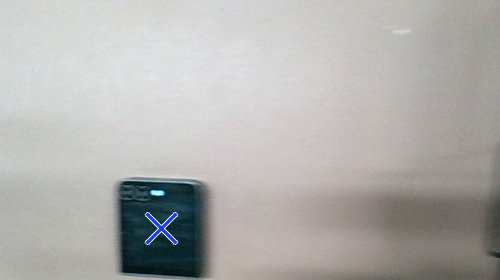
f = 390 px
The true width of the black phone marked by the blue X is 7.7 cm.
